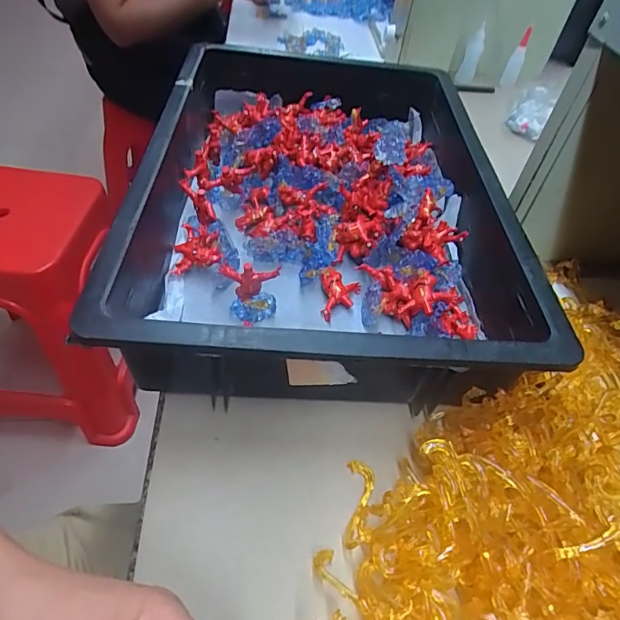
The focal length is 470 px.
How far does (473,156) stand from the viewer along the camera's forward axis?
17.48 inches

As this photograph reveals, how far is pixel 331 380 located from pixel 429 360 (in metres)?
0.074

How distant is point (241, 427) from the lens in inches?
13.05

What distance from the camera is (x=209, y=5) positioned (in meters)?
0.928

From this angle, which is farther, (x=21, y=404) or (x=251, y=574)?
(x=21, y=404)

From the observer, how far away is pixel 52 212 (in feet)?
3.646

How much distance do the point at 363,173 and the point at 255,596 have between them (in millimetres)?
379

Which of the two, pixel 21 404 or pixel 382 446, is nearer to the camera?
pixel 382 446

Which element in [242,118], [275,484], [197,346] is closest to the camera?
[197,346]

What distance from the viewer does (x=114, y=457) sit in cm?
108.0

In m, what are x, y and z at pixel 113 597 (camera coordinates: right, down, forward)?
(-0.086, 0.126, 0.207)

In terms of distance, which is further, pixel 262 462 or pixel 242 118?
pixel 242 118

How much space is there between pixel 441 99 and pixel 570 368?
1.274ft

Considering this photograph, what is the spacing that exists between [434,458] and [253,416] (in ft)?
0.421

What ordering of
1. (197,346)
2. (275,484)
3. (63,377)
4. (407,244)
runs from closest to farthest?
1. (197,346)
2. (275,484)
3. (407,244)
4. (63,377)

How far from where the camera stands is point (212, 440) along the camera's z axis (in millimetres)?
325

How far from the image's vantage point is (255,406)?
1.144 feet

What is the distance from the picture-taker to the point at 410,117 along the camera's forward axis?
0.589m

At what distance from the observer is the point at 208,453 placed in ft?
1.047

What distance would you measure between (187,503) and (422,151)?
0.460 m

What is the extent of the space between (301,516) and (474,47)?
777 mm

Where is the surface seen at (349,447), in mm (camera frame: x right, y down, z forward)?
(28, 98, 332)

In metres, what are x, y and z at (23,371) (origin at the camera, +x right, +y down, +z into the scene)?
(-0.827, 0.176, 1.358)
